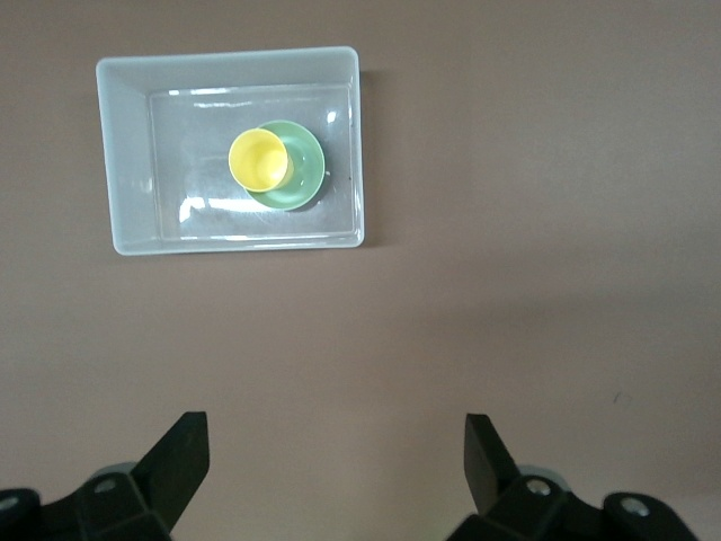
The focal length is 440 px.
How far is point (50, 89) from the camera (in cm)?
62.5
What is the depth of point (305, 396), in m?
0.675
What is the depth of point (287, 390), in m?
0.674
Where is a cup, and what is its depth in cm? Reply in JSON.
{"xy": [258, 158], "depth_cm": 57.6}
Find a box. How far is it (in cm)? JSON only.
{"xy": [124, 147], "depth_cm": 57.3}
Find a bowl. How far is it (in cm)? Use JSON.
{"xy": [302, 170], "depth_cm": 59.9}
